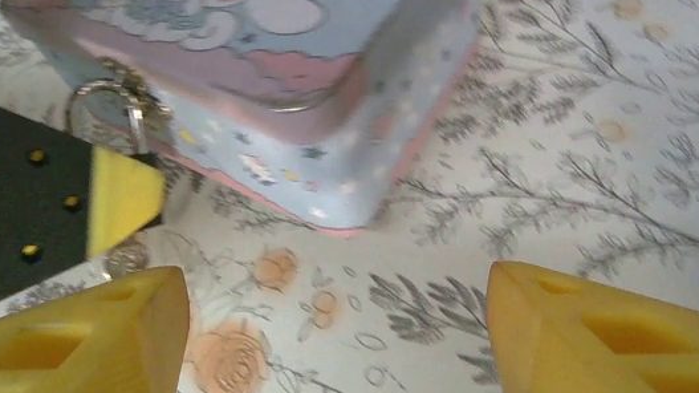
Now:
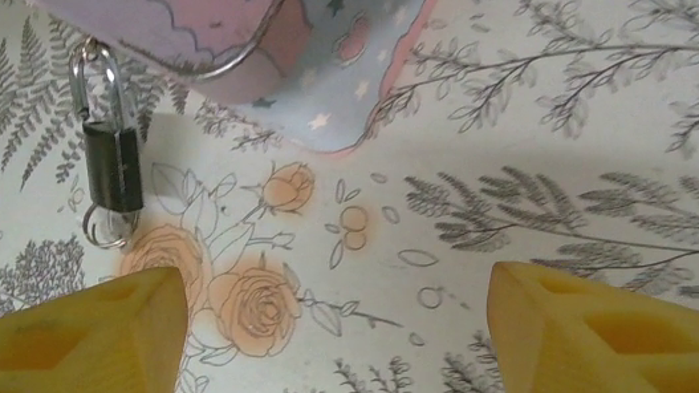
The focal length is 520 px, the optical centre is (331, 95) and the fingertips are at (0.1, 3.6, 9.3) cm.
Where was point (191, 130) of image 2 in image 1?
[203, 207]
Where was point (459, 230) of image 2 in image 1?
[406, 323]
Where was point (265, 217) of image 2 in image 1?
[253, 290]
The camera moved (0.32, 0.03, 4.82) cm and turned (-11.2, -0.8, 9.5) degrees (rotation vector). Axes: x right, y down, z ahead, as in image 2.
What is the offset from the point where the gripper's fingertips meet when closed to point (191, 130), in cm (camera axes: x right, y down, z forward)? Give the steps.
Match in image 1: (203, 207)
Lens distortion: small
Corrected for the turn = (203, 207) rotated by (11.2, 0.8, -9.5) degrees = (225, 122)
Parallax in x = 225 − 191 = 34 px
Pixels from centre = 225 − 331 = -106 px
Depth = (focal length × move right − pixels from centre × move ahead) / parallax = (520 × 0.32 − (-106) × 4.82) / 34 = (166.4 − (-510.92)) / 34 = 677.32 / 34 = 19.9 cm
Right of the camera = (x − centre x) × depth / focal length = (191 − 331) × 19.9 / 520 = -5.4 cm
Down from the camera = (y − centre y) × depth / focal length = (130 − 95) × 19.9 / 520 = 1.3 cm
Offset = (right, down, depth) − fingertips = (-5.4, 1.3, 19.9) − (0.1, 3.6, 9.3) = (-5.5, -2.3, 10.6) cm
Between the fingers? no
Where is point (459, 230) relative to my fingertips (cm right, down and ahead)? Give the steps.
Match in image 1: (406, 323)
Lens distortion: small
Corrected for the turn = (406, 323) rotated by (11.2, 0.8, -9.5) degrees = (435, 196)
Parallax in y = 196 − 230 = -34 px
Pixels from centre = 196 − 95 = 101 px
Depth = (focal length × move down − pixels from centre × move ahead) / parallax = (520 × 0.03 − 101 × 4.82) / (-34) = (15.6 − 486.82) / (-34) = -471.22 / (-34) = 13.9 cm
Right of the camera = (x − centre x) × depth / focal length = (459 − 331) × 13.9 / 520 = 3.4 cm
Down from the camera = (y − centre y) × depth / focal length = (230 − 95) × 13.9 / 520 = 3.6 cm
Offset = (right, down, depth) − fingertips = (3.4, 3.6, 13.9) − (0.1, 3.6, 9.3) = (3.3, 0.0, 4.6) cm
Between the fingers? no
